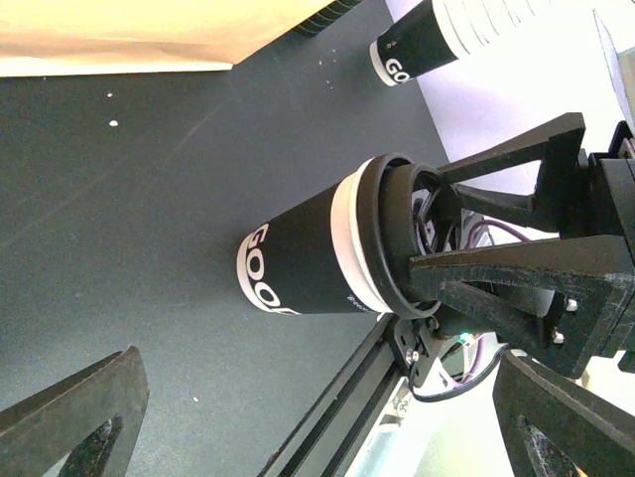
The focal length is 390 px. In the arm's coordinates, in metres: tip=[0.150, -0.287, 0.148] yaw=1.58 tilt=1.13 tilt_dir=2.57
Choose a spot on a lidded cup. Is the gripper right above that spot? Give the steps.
Lidded cup: at (308, 259)
Spot straight below the gripper: (97, 390)
Gap right in the picture ≈ 0.065 m
Gap up in the picture ≈ 0.066 m
Picture right, in the arm's axes = (cos(yaw), sin(yaw)) = (cos(1.58), sin(1.58)) = (-0.009, 1.000)
Picture up, in the arm's axes = (-sin(yaw), cos(yaw)) = (-1.000, -0.009)
Move = gap right * picture right + gap up * picture up = 0.065 * (-0.009, 1.000) + 0.066 * (-1.000, -0.009) = (-0.067, 0.064) m
Goal = tip + move = (0.150, -0.287) + (-0.067, 0.064) = (0.083, -0.223) m
Distance to move = sqrt((-0.067)^2 + 0.064^2) = 0.093 m
Lined up (within 0.02 m)? 0.093 >= 0.02, so no
